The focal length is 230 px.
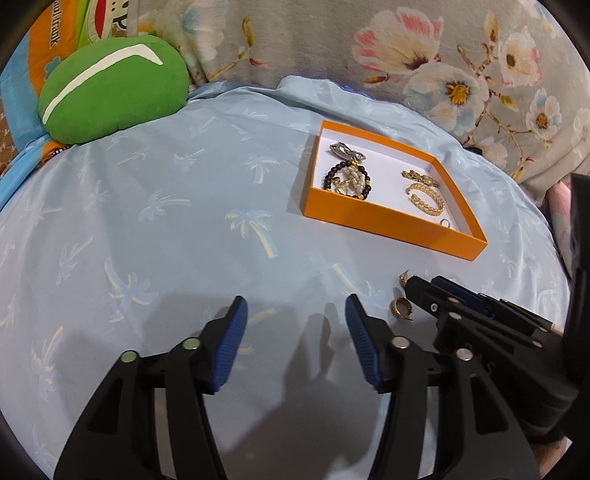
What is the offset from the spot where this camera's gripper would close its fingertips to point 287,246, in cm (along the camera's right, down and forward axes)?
(-0.6, -2.9, 4.1)

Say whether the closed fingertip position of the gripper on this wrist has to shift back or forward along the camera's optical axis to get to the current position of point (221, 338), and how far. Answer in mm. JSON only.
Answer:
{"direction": "back", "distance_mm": 51}

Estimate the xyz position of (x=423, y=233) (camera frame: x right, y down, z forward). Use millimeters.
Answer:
(121, -6, 188)

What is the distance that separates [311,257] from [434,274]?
0.117m

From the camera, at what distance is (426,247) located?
20.0 centimetres

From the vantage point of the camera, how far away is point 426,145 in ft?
1.179

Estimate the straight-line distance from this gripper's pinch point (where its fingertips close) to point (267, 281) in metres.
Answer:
0.026

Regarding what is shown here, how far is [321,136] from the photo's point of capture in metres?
0.330

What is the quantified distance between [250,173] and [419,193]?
0.737 ft

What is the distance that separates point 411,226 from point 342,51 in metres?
0.400

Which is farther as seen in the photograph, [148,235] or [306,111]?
[306,111]

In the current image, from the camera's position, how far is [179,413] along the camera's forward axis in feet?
0.138

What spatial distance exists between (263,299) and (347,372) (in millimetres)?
69

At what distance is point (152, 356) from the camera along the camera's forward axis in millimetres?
69

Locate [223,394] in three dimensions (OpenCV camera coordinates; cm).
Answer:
(-3.7, 8.1, 9.3)

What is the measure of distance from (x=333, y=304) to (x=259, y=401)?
7.8 cm

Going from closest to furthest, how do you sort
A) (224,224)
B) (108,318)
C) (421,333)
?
(108,318) → (421,333) → (224,224)

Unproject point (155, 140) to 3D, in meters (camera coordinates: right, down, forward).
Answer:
(-0.197, -0.139, 0.253)

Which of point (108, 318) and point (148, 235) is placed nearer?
point (108, 318)

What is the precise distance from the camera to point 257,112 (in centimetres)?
35.1

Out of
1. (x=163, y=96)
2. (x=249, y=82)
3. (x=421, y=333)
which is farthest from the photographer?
(x=249, y=82)

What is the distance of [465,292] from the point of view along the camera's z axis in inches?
5.10

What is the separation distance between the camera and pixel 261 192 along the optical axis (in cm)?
21.2

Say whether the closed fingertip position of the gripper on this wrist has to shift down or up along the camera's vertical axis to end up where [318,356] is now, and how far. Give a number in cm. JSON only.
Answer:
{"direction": "down", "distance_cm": 3.3}

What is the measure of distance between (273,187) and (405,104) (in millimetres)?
422

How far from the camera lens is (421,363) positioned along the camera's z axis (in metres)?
0.061
